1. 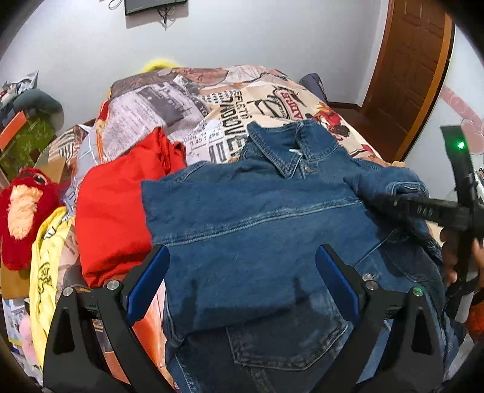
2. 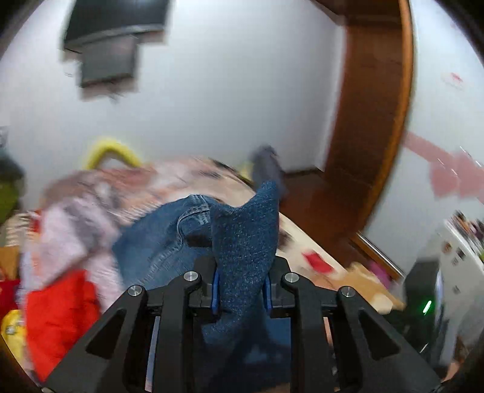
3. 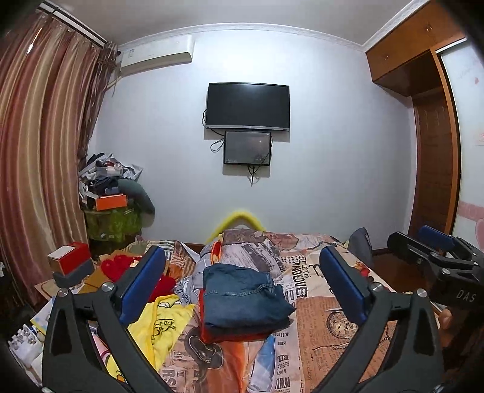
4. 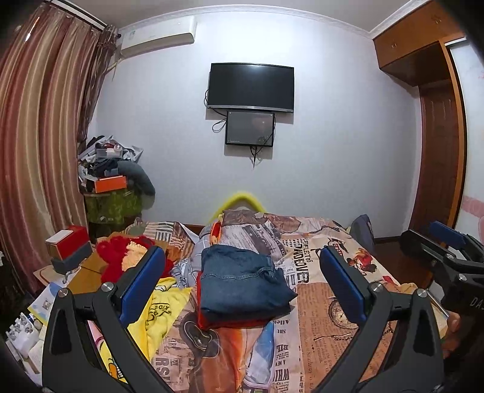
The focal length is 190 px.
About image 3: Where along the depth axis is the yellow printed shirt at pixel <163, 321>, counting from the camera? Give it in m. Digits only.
0.396
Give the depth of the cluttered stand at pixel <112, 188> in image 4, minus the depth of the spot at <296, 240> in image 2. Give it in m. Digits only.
0.698
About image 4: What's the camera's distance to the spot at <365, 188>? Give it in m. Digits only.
1.651
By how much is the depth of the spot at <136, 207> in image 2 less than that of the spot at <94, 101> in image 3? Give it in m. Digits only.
0.872
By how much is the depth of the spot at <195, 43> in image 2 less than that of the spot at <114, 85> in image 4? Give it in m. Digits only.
0.498
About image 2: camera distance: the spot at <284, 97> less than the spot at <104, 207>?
no
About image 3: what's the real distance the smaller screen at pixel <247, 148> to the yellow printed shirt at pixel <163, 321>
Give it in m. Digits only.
1.403
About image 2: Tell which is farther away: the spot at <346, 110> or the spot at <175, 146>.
spot at <346, 110>
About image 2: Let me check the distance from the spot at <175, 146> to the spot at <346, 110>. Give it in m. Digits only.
1.707
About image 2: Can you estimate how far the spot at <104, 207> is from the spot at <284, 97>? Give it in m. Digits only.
1.609
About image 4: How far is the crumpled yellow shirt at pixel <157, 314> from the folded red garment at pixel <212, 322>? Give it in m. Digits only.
0.139
